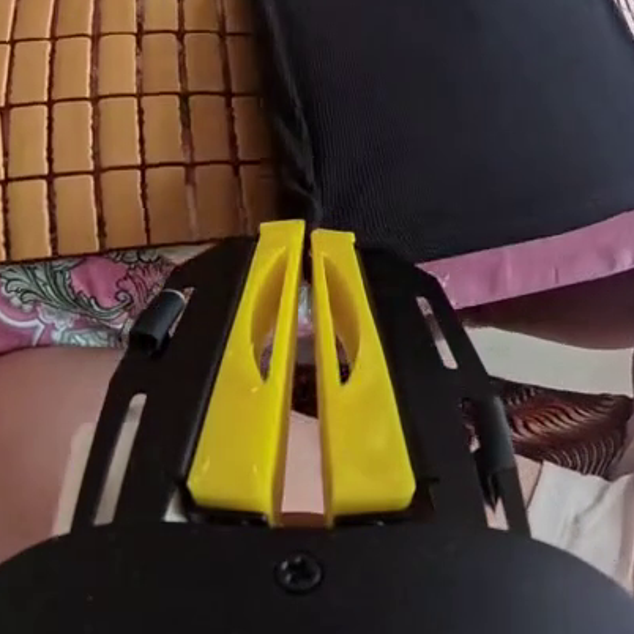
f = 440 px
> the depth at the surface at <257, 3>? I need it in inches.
8.6 inches
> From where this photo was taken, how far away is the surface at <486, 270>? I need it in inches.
12.5 inches
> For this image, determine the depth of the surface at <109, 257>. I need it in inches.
8.1 inches
